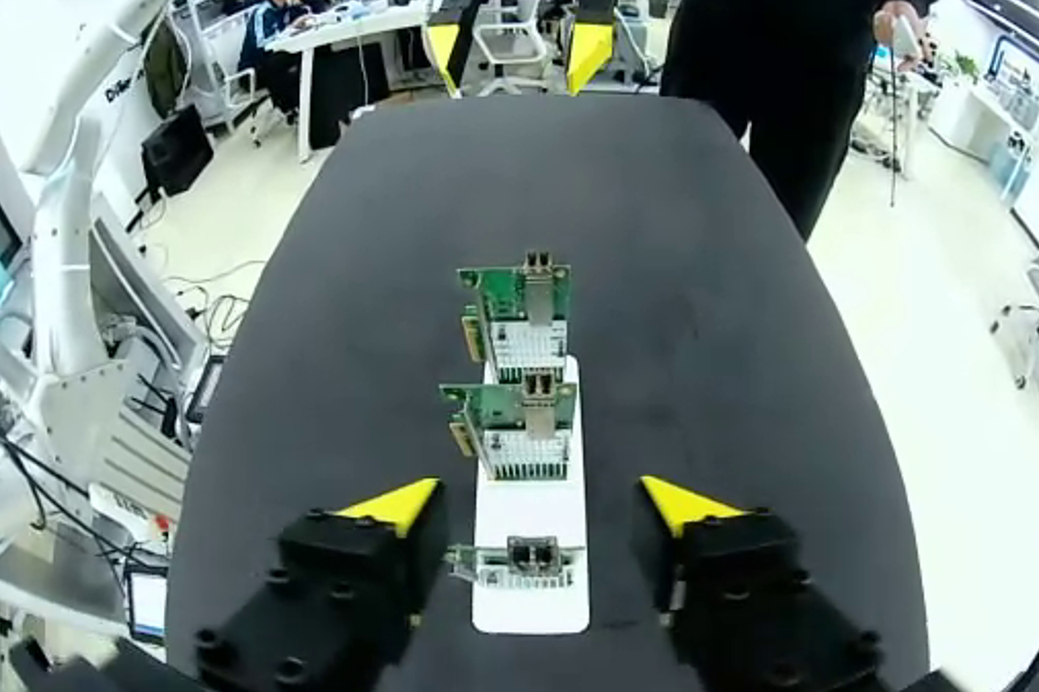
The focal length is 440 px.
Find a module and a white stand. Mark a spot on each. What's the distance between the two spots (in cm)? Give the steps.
Module: pixel (518, 317), depth: about 27.1 cm
White stand: pixel (526, 508), depth: about 29.7 cm
Gap in the image plane: about 13.7 cm
Depth gap = 29.7 - 27.1 = 2.6 cm
Distance = sqrt(gap in the image plane^2 + depth gap^2) = sqrt(13.7^2 + 2.6^2) = 13.9 cm
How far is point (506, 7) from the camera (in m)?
2.045
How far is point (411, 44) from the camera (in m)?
2.579
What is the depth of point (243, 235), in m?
1.765
